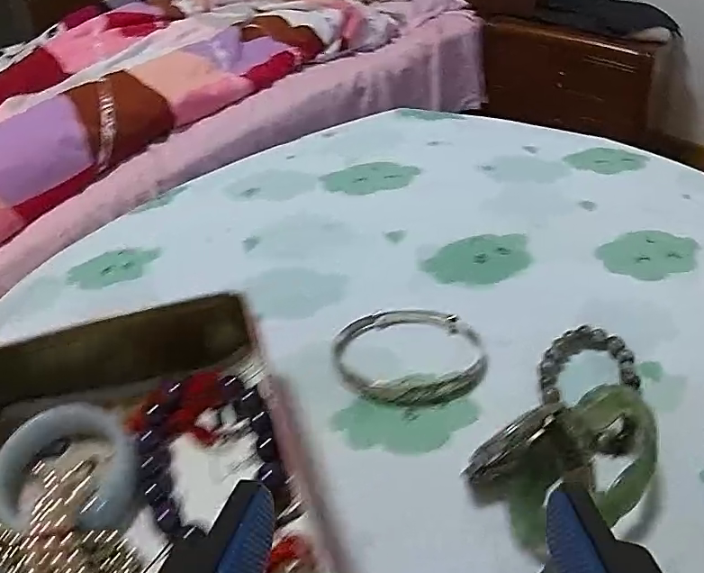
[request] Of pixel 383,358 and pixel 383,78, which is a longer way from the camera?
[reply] Pixel 383,78 lies farther out.
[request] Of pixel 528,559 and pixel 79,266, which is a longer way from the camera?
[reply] Pixel 79,266 lies farther out.
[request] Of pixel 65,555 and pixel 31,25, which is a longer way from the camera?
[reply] Pixel 31,25 lies farther out.
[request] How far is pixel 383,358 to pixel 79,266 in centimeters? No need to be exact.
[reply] About 23 centimetres, straight-line.
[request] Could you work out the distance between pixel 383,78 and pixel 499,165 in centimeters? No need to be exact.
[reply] Roughly 95 centimetres.
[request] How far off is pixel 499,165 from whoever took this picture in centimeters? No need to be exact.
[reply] Looks like 40 centimetres.
